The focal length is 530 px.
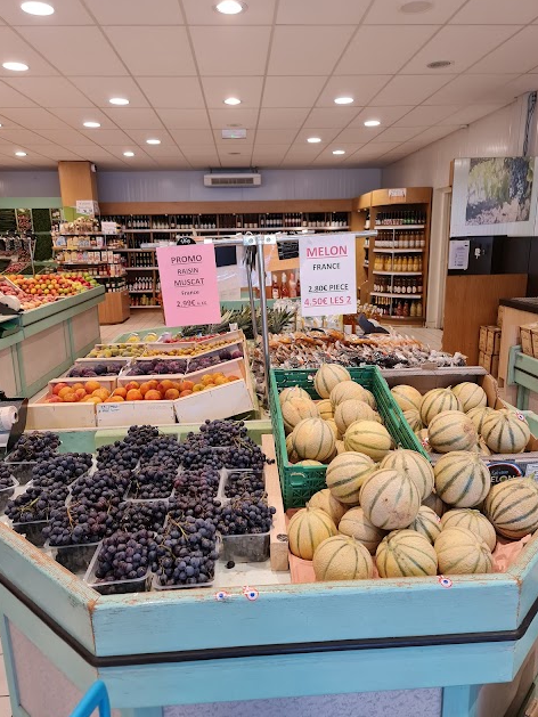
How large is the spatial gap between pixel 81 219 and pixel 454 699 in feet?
37.7

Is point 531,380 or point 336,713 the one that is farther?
point 531,380

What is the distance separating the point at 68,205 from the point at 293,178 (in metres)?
5.39

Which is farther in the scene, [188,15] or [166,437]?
[188,15]

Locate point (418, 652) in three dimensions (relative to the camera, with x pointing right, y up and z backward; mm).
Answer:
(313, -613, -1106)

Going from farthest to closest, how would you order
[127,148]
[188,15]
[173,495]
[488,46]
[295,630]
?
[127,148]
[488,46]
[188,15]
[173,495]
[295,630]

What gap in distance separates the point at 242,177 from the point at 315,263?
1126cm

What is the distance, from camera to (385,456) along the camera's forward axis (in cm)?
154

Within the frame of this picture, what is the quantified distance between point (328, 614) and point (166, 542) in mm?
469

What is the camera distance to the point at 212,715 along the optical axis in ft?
3.89

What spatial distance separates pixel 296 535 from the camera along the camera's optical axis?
4.59 ft

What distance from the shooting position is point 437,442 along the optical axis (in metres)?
1.70

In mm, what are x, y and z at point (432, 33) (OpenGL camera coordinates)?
(1349, 2678, -4400)

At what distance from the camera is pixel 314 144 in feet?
31.4

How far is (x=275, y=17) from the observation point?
4030 mm

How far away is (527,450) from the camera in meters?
1.86

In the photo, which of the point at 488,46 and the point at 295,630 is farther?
the point at 488,46

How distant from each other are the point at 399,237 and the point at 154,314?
6139mm

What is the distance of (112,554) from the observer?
132cm

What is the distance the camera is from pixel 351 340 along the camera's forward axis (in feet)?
13.0

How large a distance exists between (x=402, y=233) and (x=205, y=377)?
338 inches

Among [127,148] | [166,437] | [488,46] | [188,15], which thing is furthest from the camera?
[127,148]

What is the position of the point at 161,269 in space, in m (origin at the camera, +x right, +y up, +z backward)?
(-0.42, 0.35, -2.08)
